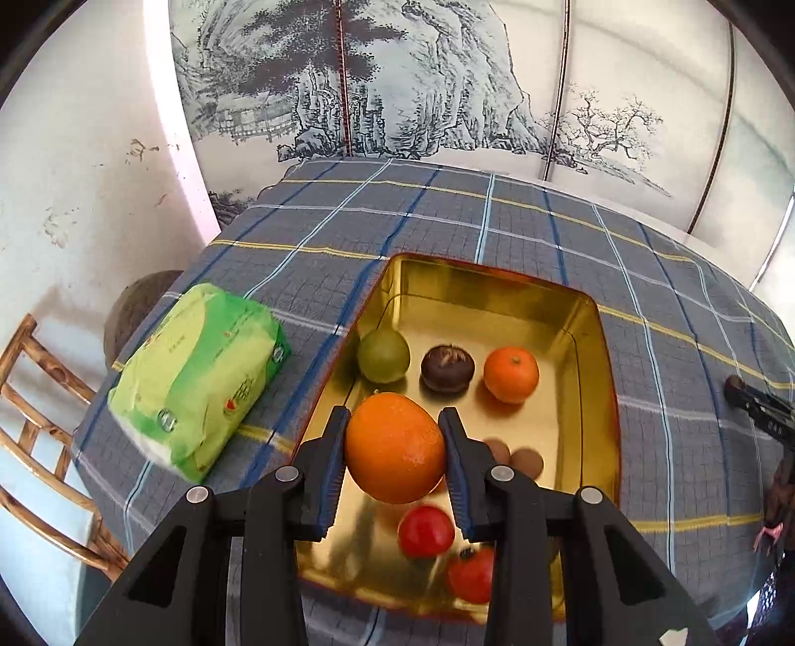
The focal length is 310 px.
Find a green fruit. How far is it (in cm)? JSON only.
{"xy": [383, 355], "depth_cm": 20.2}
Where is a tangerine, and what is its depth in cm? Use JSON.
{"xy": [512, 373], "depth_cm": 19.1}
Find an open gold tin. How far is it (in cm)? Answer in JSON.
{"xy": [497, 278], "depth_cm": 23.8}
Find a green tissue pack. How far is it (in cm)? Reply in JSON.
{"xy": [198, 377], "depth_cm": 16.4}
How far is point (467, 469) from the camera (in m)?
0.08
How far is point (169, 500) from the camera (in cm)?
15.5
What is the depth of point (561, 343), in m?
0.25
